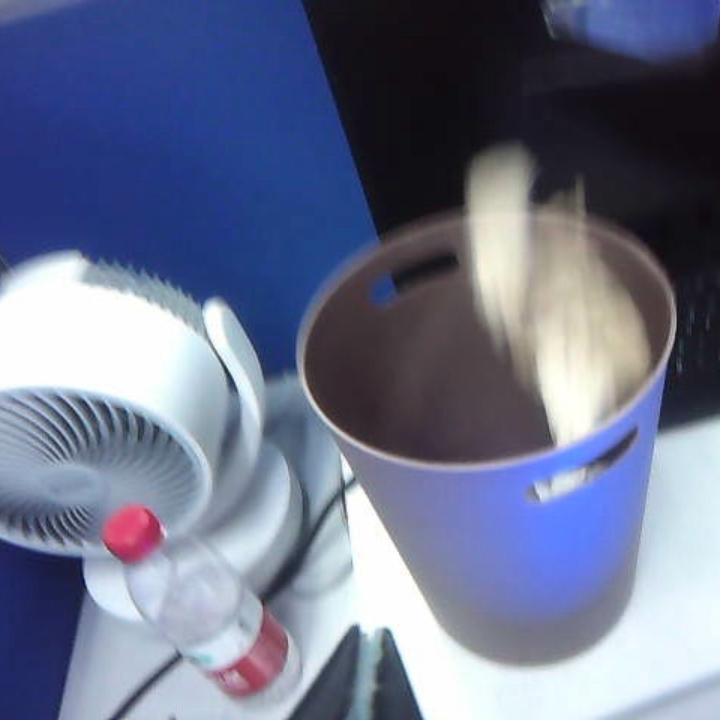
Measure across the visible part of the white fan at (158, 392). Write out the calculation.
Actual span: about 24.3 cm
Edge pixels: (55, 553), (218, 299)
Apparent span = sqrt((218 - 55)^2 + (553 - 299)^2) = 302 px
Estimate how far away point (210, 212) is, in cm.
67.7
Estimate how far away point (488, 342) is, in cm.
49.5
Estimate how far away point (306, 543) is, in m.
0.643
